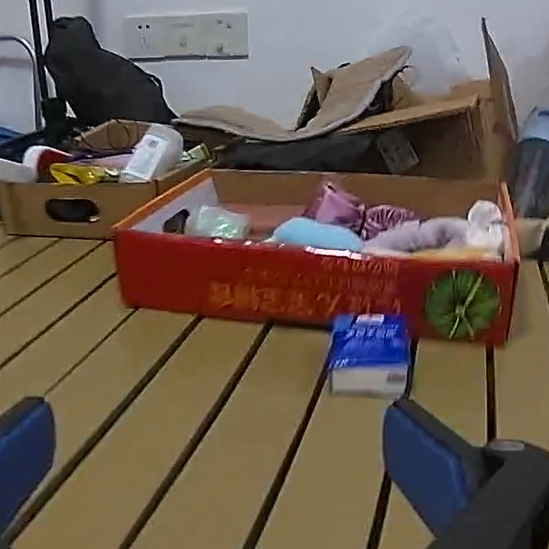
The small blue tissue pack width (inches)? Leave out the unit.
2.2

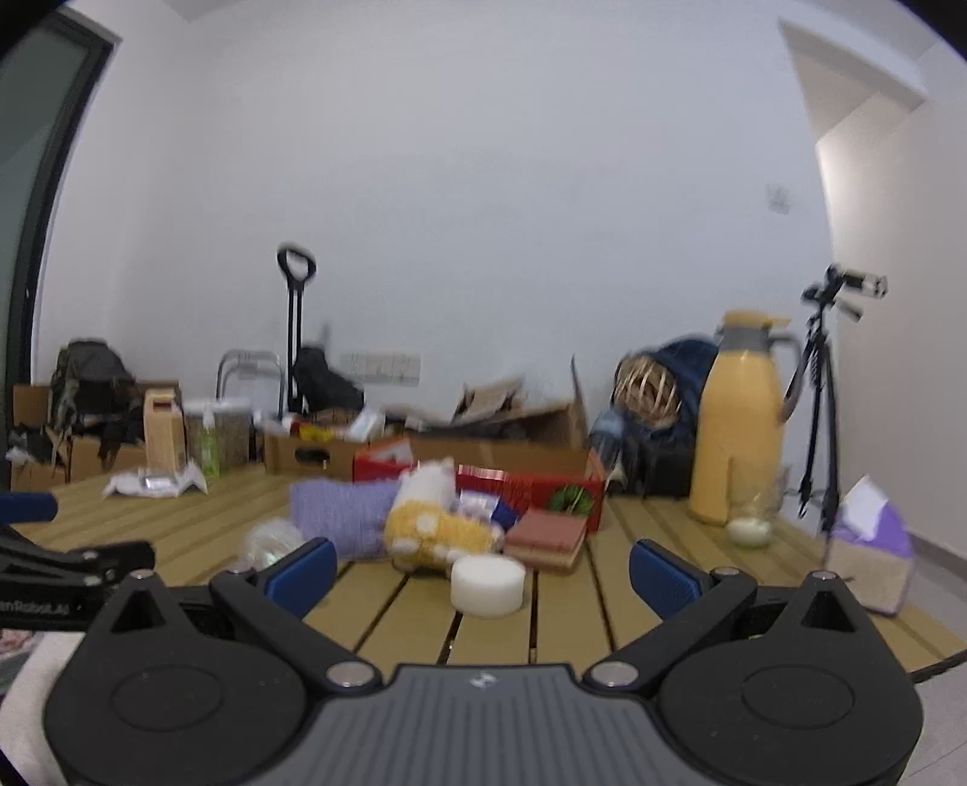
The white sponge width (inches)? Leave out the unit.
2.3

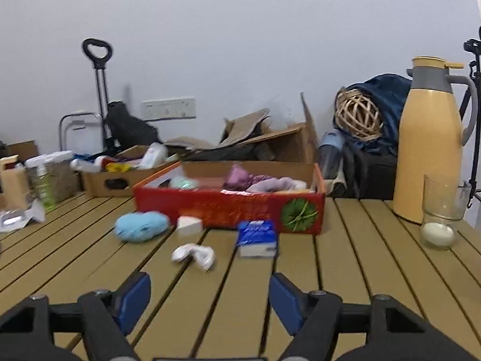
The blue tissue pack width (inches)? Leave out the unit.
2.1

